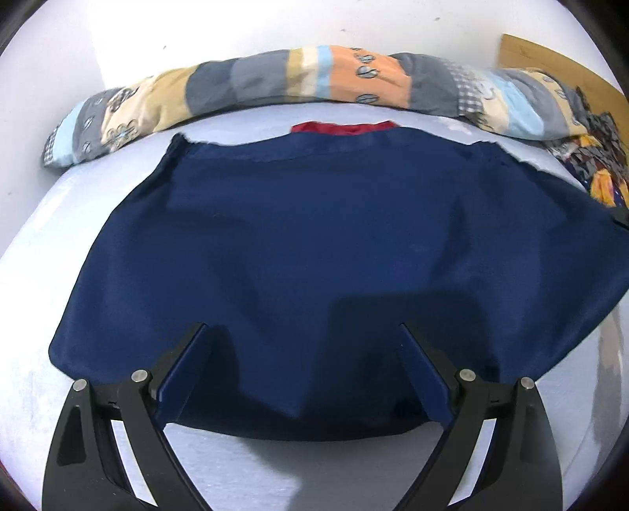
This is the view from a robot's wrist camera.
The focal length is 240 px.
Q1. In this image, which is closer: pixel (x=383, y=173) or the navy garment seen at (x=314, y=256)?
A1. The navy garment seen at (x=314, y=256)

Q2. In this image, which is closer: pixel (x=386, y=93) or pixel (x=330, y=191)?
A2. Pixel (x=330, y=191)

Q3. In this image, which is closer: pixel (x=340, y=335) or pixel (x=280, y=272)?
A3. Pixel (x=340, y=335)

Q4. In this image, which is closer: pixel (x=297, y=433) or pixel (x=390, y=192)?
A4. Pixel (x=297, y=433)

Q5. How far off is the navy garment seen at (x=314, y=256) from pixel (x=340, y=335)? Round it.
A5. 5 cm

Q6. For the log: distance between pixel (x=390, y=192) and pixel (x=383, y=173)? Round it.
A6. 3 cm

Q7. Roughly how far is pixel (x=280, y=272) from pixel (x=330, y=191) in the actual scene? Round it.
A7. 8 cm

